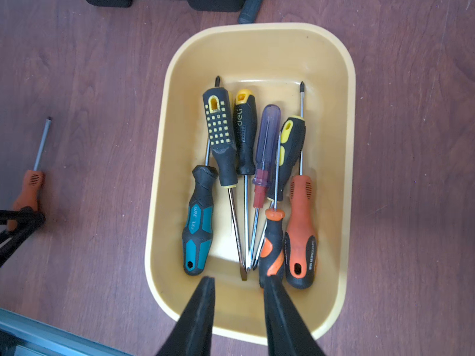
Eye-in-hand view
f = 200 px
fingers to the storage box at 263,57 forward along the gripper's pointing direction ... 17.4 centimeters.
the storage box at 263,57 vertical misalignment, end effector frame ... Up: 9.8 centimeters.
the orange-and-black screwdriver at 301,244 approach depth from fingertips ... 7.8 centimeters.
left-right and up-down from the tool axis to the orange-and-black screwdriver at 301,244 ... Right: 5.4 centimeters, down: 4.9 centimeters.
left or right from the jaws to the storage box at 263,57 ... Right.
